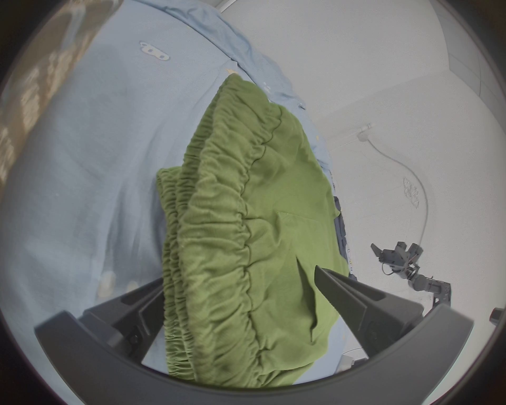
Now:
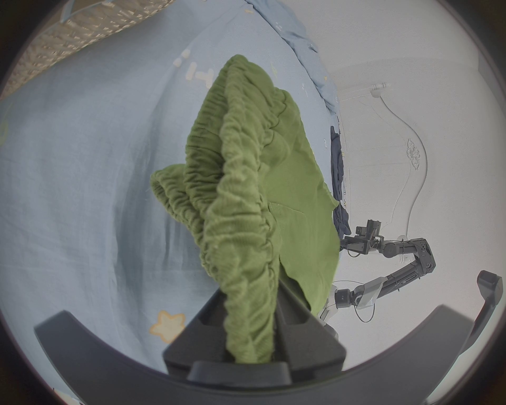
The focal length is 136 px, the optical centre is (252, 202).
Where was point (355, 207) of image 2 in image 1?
[361, 263]
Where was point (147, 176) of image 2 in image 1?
moved
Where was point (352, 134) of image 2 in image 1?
[346, 186]
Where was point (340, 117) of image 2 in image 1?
[332, 171]
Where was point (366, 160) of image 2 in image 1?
[364, 211]
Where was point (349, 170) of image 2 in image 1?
[348, 225]
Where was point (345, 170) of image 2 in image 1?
[345, 226]
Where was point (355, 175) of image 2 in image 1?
[355, 229]
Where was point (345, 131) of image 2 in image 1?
[339, 183]
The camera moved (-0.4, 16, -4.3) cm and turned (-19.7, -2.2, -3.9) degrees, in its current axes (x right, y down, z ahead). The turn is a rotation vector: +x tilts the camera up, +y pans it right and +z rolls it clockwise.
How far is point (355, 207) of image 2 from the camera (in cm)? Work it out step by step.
Match in image 1: (361, 263)
Lens distortion: too large to triangulate
Depth by eye ≈ 82.6 cm
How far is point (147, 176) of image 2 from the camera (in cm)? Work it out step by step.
Match in image 1: it moved, so can't triangulate
Depth by eye ≈ 8.2 cm
